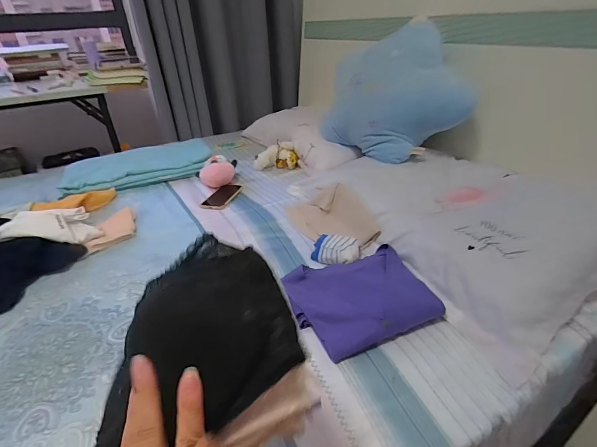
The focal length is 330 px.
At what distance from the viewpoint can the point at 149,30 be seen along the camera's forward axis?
1314mm

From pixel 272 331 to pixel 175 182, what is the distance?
99.2 centimetres

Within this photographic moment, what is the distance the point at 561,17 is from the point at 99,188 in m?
1.350

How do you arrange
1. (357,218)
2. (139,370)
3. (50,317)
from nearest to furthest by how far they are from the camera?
(139,370), (50,317), (357,218)

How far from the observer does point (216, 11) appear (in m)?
1.399

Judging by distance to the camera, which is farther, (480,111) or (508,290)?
(480,111)

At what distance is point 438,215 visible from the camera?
711 millimetres

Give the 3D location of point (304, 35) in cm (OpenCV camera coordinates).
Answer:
(2.7, -86.0, 150.7)

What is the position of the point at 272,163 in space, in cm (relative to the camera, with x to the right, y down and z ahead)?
(-9.2, -21.6, 118.0)

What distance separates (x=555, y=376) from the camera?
0.501 m

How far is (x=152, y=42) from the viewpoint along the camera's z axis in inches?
52.55

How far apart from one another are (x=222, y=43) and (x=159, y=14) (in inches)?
10.71

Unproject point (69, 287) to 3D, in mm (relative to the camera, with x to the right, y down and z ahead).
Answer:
(-488, 137, 700)

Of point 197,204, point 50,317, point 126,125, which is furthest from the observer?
point 126,125

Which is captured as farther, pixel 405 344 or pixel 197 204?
pixel 197 204

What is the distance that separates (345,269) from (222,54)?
1.284 m

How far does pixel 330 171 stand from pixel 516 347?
67.0 cm

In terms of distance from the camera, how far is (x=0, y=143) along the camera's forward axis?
1867 millimetres

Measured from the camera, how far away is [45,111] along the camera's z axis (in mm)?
1985

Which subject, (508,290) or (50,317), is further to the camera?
(50,317)

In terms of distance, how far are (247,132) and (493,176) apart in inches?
40.12

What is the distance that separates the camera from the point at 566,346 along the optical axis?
0.535 metres

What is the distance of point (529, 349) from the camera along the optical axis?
0.507 meters
